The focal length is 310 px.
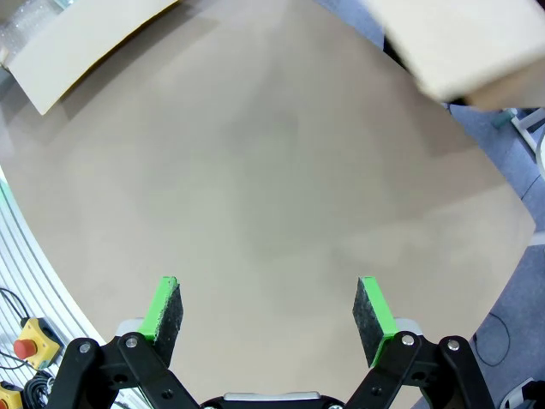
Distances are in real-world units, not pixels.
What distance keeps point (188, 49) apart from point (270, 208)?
0.28 m

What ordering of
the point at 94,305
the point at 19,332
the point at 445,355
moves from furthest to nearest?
the point at 19,332, the point at 94,305, the point at 445,355

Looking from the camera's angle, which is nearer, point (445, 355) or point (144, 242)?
point (445, 355)

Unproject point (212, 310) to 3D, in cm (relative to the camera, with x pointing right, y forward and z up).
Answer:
(-7.4, 36.0, -13.0)

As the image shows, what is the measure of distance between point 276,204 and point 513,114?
1586mm

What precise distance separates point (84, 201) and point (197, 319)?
0.23m

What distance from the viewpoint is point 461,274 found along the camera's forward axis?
14.79 inches

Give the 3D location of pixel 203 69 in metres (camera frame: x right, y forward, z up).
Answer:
(-0.101, 0.418, 0.197)

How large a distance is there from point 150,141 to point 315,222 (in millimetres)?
246

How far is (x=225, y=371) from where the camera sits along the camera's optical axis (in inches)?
13.64

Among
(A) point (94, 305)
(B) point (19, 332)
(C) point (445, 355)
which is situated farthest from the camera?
(B) point (19, 332)

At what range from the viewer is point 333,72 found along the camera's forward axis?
42.4 centimetres

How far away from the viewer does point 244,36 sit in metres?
0.43

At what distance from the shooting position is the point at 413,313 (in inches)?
14.37

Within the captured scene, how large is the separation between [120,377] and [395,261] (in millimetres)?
359

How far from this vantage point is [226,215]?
1.241 feet

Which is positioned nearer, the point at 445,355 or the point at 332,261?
the point at 445,355

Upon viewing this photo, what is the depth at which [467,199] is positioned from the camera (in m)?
0.40

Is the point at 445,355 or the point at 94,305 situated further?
the point at 94,305

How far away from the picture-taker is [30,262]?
0.47 m

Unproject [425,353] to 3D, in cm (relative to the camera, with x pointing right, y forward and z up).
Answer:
(5.4, 9.1, -5.2)

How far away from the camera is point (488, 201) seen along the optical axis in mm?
396

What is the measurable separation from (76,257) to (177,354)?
192 mm
